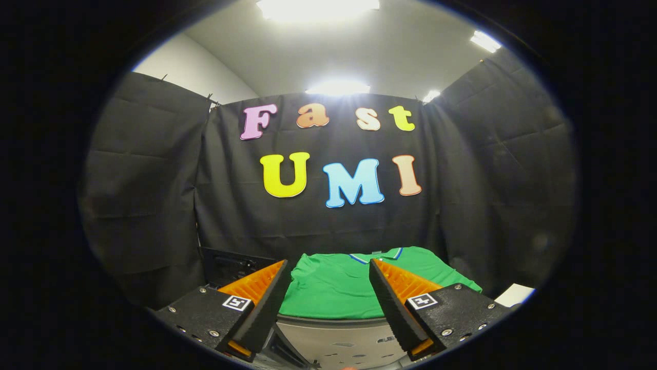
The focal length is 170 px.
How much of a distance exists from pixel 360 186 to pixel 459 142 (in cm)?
73.0

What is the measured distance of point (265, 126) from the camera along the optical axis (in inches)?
41.86

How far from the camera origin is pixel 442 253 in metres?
0.890

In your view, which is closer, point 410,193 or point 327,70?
point 410,193

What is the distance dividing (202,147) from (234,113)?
40.5cm

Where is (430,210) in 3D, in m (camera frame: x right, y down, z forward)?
(0.638, 0.145, 0.976)

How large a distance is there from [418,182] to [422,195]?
97mm

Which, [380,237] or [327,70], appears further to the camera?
[327,70]

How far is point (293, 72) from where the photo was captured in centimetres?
194.2

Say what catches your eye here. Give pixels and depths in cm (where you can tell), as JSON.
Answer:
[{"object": "pale wall", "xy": [190, 69]}, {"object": "green shirt", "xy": [333, 290], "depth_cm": 26.6}]

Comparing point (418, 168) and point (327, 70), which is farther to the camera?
point (327, 70)

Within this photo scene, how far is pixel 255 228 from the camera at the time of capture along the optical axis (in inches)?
36.54

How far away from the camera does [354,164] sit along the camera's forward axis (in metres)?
1.044

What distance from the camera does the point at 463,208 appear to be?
2.490ft

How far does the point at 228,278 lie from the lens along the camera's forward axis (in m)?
0.456

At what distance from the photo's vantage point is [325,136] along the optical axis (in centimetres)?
108.3

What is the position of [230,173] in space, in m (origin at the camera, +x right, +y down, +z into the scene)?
(-0.669, -0.133, 0.945)

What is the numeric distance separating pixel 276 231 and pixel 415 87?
3086mm
